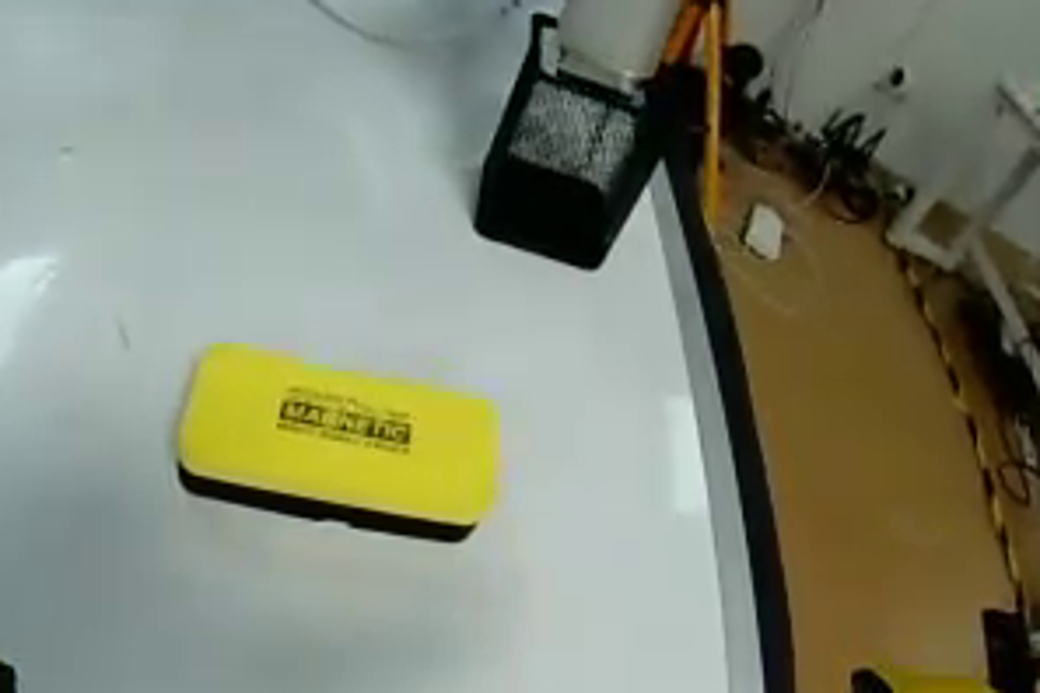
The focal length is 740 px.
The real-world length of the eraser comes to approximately 115 mm.
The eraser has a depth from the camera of 254 mm.
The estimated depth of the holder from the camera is 342 mm.
